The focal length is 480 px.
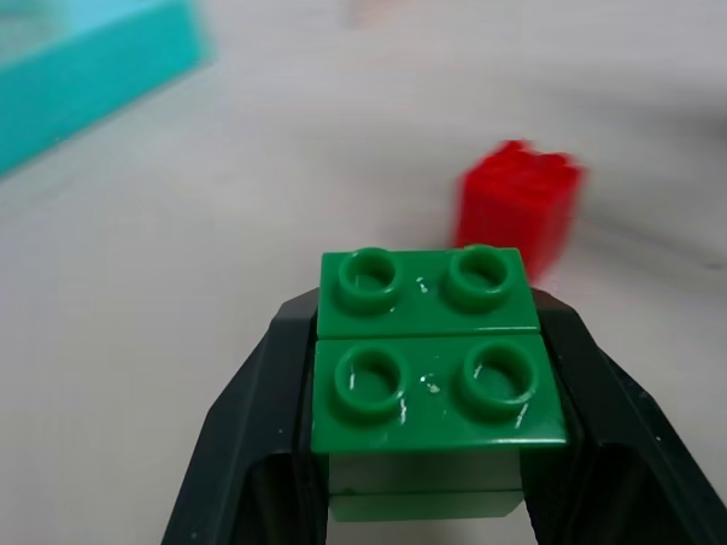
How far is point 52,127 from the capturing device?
25.6 cm

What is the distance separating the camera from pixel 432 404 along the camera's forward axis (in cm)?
6.4

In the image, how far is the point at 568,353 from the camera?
0.070 meters

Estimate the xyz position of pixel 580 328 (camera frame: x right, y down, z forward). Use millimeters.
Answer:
(34, 9, 74)

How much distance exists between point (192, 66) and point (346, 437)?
0.328 meters

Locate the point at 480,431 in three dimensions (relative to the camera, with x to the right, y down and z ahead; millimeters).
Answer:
(15, 20, 61)

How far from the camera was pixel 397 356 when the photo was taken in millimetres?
65

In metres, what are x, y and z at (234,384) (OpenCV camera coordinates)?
(-0.018, 0.016, 0.068)

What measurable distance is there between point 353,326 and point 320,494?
0.024 m

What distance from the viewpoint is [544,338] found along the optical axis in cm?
7.5

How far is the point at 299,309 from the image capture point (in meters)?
0.082

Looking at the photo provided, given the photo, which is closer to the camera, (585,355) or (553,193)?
(585,355)

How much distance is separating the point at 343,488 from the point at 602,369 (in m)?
0.041

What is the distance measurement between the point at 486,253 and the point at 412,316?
1.6cm

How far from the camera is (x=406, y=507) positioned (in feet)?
0.250

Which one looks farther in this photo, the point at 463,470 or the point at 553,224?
the point at 553,224

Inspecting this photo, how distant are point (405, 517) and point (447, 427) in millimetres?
28

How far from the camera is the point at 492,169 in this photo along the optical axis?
155 mm

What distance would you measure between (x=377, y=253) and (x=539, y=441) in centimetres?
3.5

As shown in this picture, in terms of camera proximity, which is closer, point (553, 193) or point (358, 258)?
point (358, 258)

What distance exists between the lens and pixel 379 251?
7.5cm
